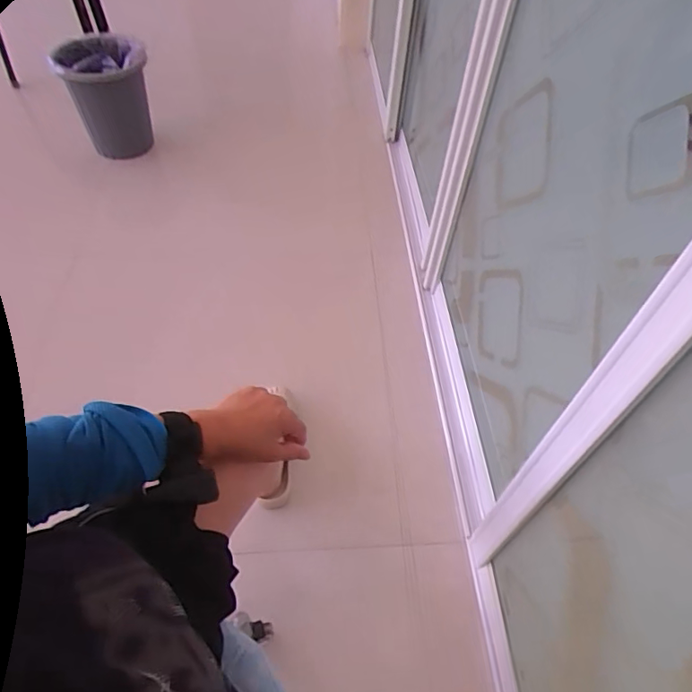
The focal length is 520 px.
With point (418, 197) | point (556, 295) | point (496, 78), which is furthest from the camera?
point (418, 197)

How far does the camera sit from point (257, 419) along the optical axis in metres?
0.587

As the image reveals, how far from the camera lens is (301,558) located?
94.5cm

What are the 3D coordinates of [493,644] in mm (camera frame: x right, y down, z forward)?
(239, 484, 846)

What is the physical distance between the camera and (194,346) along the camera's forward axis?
221.2 centimetres

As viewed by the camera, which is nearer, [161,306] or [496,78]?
[496,78]

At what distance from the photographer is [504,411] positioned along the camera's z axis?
0.942m

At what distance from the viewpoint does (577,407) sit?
22.63 inches

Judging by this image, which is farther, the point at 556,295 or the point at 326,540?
the point at 326,540

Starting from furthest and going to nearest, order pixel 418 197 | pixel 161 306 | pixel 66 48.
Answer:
pixel 161 306, pixel 418 197, pixel 66 48

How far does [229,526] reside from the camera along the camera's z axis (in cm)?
60.5

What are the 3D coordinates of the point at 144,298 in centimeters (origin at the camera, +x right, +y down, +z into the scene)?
(-83.4, -19.9, 216.5)

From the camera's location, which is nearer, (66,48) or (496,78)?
(496,78)

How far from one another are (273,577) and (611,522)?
0.594m

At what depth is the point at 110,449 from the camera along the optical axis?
1.573 ft

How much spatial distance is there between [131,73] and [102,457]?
1330 mm

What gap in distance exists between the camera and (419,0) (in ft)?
5.158

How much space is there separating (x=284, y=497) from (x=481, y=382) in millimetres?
444

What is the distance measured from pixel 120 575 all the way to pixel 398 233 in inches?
61.98

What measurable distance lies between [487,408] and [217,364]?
142.6 cm

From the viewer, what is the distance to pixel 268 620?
87.5 centimetres

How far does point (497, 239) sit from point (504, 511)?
0.493 metres

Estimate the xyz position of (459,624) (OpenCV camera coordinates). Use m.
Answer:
(0.188, 0.462, 0.867)
